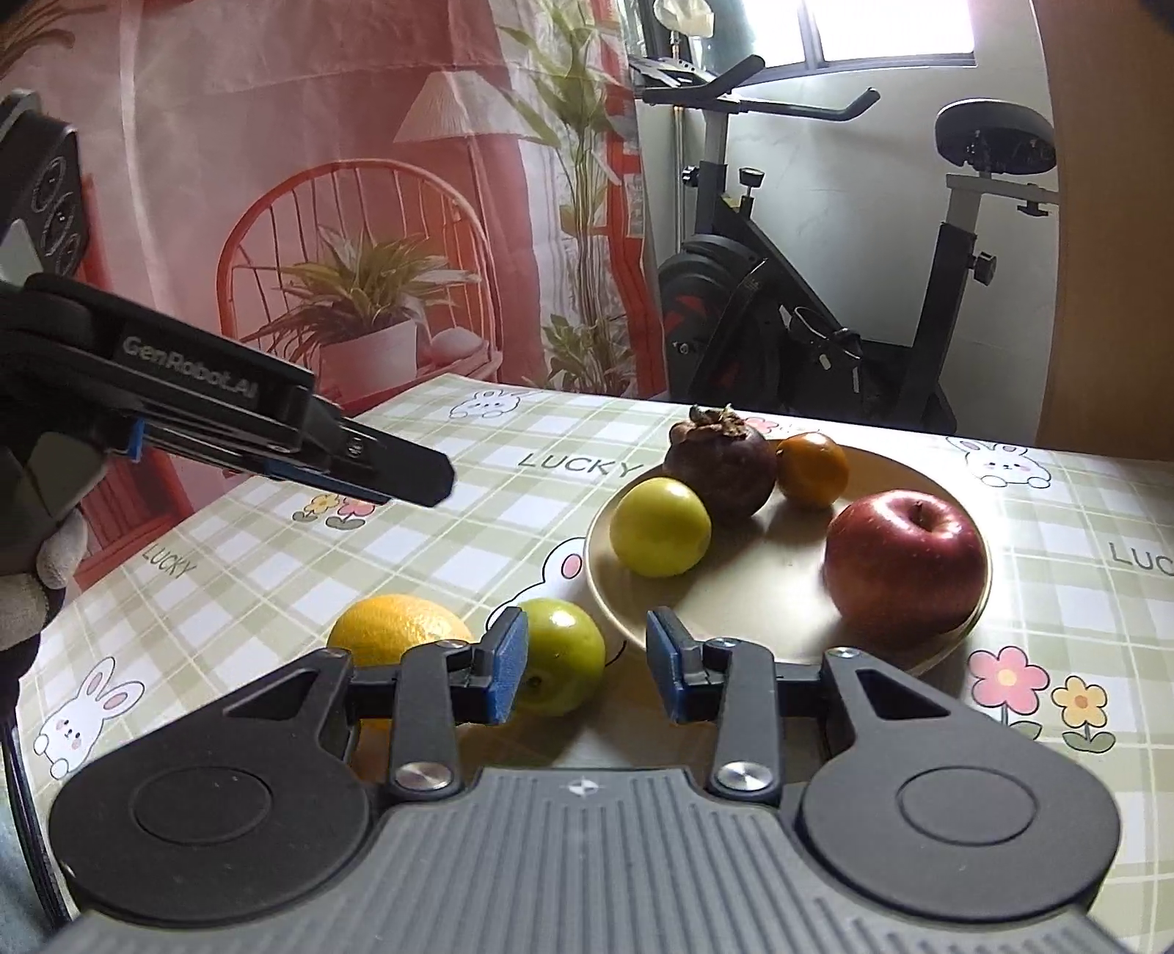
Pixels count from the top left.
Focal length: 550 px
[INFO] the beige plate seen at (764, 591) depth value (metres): 0.243
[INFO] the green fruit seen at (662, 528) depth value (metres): 0.243
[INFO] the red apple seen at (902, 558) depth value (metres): 0.169
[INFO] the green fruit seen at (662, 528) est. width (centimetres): 4.7
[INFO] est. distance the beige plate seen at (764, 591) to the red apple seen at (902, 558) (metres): 0.083
